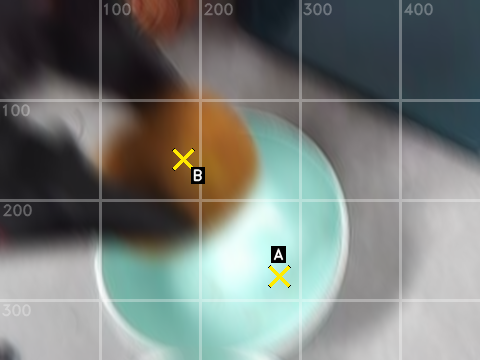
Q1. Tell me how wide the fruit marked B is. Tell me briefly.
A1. Looks like 49 mm.

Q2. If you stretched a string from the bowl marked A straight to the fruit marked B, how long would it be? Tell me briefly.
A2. About 136 mm.

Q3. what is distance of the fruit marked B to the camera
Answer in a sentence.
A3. I'd say 270 mm.

